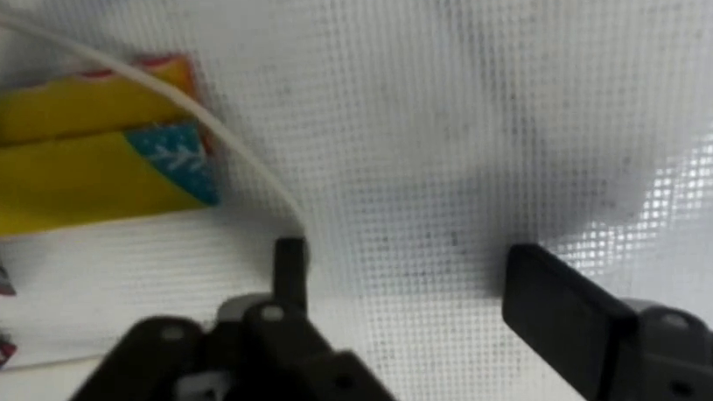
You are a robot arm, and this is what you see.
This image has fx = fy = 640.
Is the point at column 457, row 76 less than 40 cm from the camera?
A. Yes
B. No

A. Yes

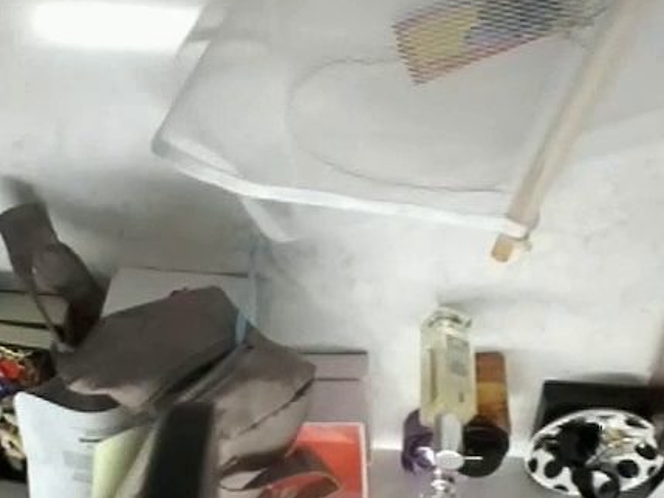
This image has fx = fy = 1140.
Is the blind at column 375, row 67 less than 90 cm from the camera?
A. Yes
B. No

A. Yes

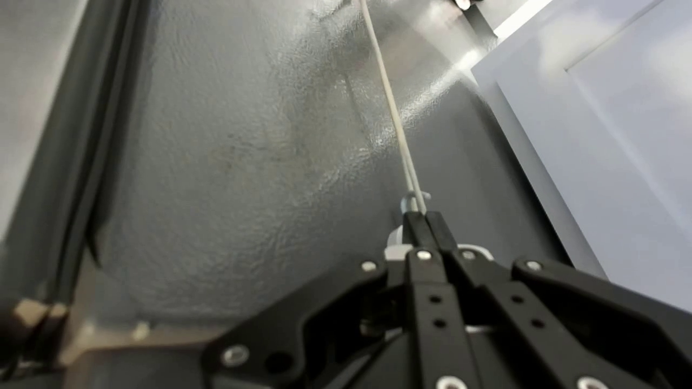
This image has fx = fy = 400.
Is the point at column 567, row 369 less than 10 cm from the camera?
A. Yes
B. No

A. Yes

